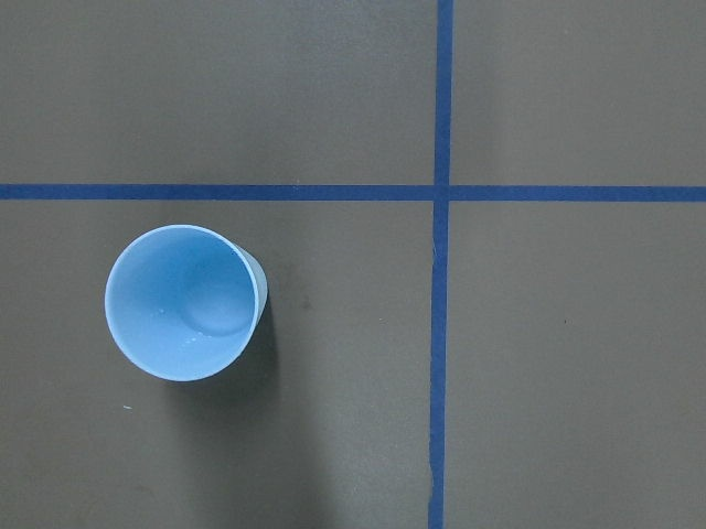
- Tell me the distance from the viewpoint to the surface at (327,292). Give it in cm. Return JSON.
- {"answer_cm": 33.4}
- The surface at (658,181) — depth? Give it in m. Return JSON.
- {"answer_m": 0.328}
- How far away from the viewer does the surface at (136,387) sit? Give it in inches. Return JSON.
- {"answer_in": 13.3}
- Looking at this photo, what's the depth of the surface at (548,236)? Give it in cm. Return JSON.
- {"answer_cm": 33.1}
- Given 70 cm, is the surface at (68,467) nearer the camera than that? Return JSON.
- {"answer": true}
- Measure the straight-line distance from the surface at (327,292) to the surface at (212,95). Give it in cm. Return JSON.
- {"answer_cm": 14.7}
